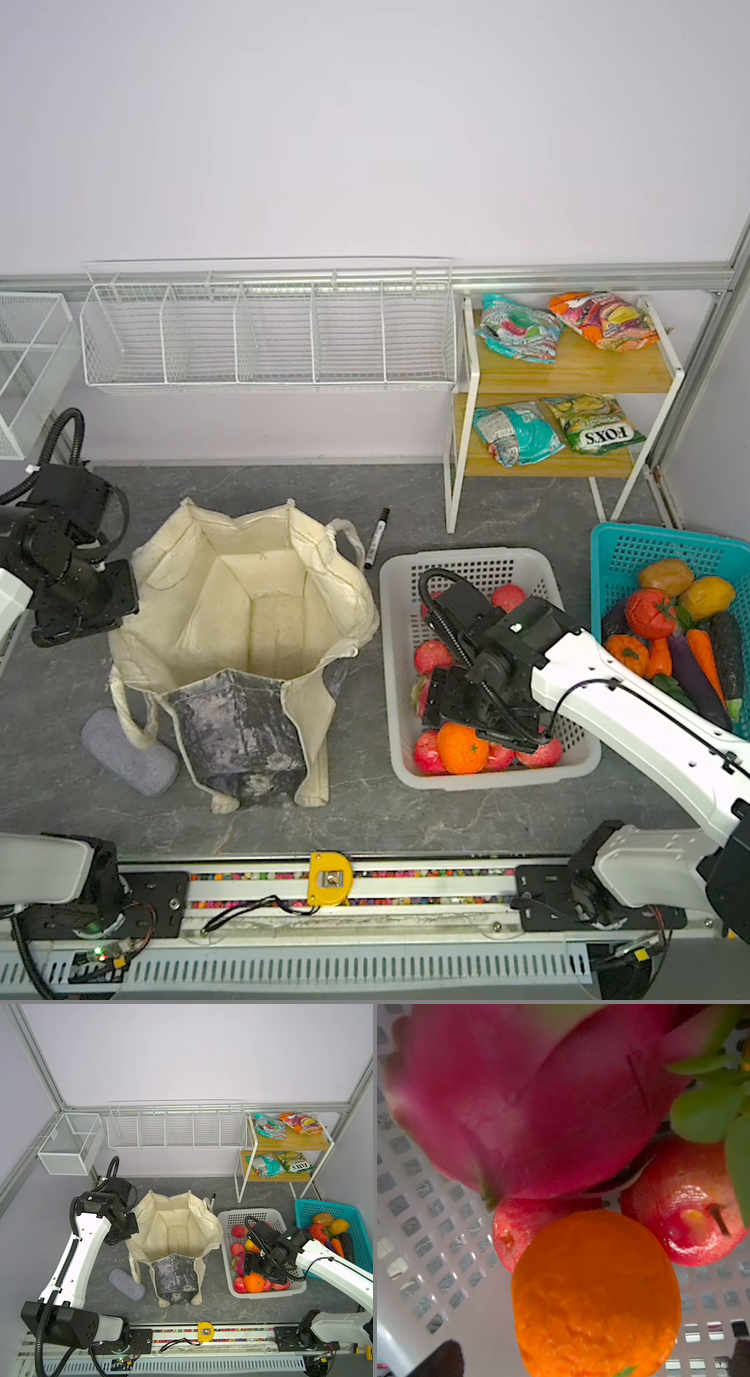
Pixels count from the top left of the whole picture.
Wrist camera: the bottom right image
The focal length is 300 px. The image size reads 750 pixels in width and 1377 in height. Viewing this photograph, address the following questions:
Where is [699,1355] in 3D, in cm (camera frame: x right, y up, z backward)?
(6.0, -6.8, -12.9)

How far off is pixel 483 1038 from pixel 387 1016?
0.088 meters

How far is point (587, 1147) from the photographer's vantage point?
0.098 meters

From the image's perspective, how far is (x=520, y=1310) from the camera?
0.107 meters

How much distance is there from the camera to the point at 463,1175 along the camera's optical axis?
0.109 meters

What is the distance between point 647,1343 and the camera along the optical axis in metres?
0.097

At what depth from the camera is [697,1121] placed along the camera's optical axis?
2.80 inches

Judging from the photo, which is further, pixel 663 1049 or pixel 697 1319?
pixel 697 1319

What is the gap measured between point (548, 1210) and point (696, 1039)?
91 millimetres

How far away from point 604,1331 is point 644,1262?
0.086ft

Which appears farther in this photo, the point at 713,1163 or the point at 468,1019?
the point at 713,1163

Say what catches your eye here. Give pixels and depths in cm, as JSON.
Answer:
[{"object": "pink dragon fruit", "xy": [533, 1102], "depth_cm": 8.6}]

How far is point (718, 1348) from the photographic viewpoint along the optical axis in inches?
5.01

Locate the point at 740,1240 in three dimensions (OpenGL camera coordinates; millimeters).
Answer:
(79, -21, -127)

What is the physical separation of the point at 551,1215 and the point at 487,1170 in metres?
0.053

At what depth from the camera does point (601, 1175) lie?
0.112 meters

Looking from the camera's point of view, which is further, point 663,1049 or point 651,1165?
point 651,1165

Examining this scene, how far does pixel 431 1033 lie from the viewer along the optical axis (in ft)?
0.291
